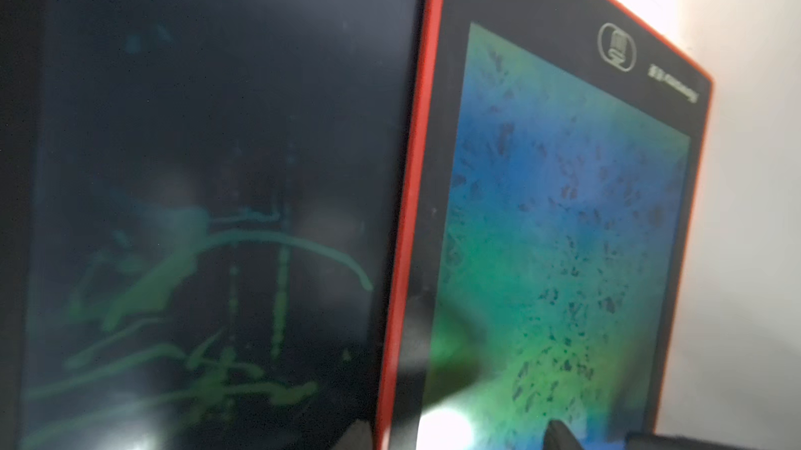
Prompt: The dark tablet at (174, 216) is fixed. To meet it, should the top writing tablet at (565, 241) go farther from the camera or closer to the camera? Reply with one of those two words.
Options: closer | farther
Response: closer

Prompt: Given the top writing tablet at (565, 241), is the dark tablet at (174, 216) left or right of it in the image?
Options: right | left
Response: left

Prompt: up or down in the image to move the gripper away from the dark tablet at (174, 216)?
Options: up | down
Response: down

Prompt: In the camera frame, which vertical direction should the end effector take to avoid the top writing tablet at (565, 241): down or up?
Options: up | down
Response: down

